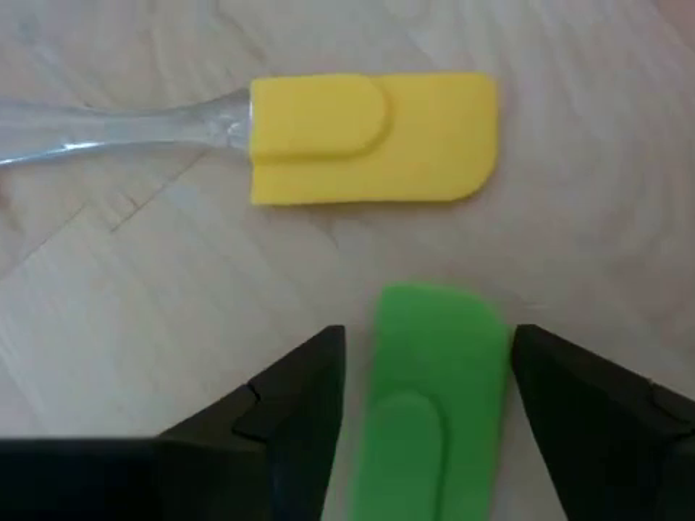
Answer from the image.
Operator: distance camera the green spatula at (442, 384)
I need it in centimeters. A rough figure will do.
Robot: roughly 11 centimeters
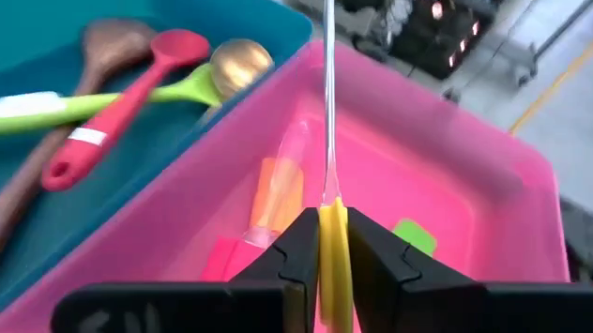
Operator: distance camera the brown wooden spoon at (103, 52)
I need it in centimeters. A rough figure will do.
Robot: roughly 23 centimeters
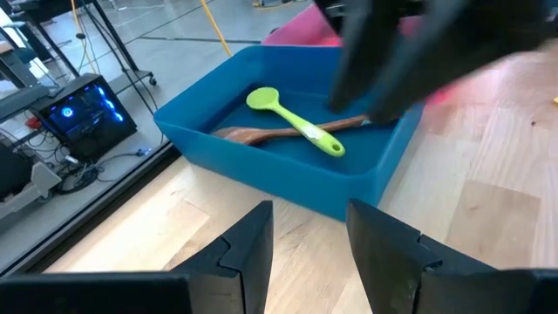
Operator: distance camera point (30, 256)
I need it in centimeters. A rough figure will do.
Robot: roughly 27 centimeters
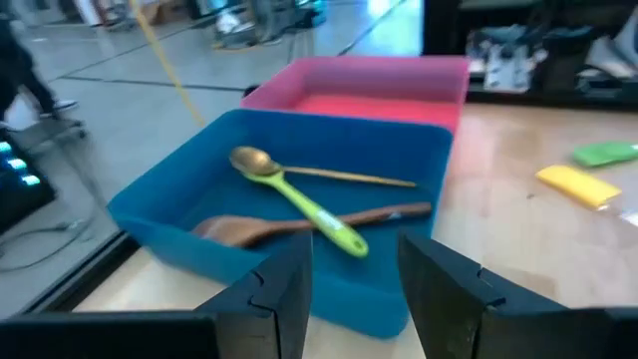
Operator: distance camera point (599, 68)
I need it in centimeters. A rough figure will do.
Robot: roughly 40 centimeters
